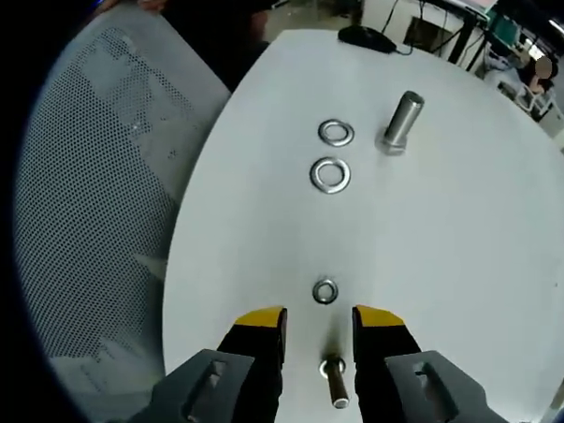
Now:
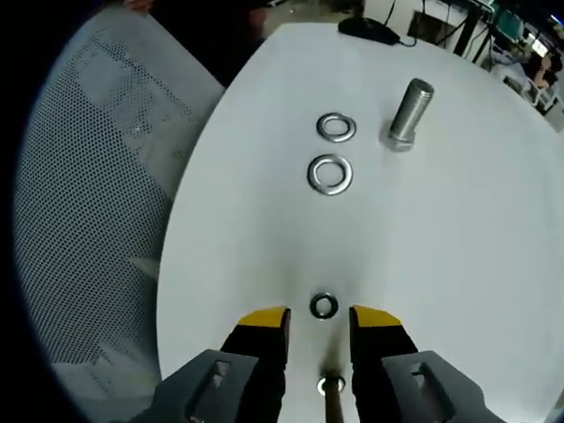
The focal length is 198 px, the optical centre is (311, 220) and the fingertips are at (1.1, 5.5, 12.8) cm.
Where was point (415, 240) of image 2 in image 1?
[407, 236]
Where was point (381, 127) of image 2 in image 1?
[376, 133]
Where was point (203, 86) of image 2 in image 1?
[210, 90]
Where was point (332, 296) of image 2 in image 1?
[333, 284]
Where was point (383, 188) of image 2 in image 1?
[377, 188]
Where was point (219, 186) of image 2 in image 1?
[226, 187]
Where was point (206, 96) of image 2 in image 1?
[212, 100]
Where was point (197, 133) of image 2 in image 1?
[204, 136]
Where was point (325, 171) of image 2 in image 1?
[326, 172]
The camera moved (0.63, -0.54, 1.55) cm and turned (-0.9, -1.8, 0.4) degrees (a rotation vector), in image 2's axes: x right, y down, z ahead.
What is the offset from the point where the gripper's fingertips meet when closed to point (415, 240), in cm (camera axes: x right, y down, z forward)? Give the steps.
Same point in image 1: (407, 236)
Lens distortion: too large to triangulate
Depth by eye ≈ 13.6 cm
Right of the camera ≈ 7.9 cm
Down from the camera ≈ 1.5 cm
Offset = (right, down, depth) − fingertips = (7.9, 1.5, 13.6) − (1.1, 5.5, 12.8) = (6.8, -4.0, 0.8) cm
Between the fingers? no
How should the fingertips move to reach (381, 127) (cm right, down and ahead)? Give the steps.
Same point in image 1: (376, 133)
Lens distortion: too large to triangulate
Depth by eye ≈ 16.5 cm
Right of the camera ≈ 6.6 cm
Down from the camera ≈ -8.7 cm
Offset = (right, down, depth) − fingertips = (6.6, -8.7, 16.5) − (1.1, 5.5, 12.8) = (5.5, -14.2, 3.7) cm
Between the fingers? no
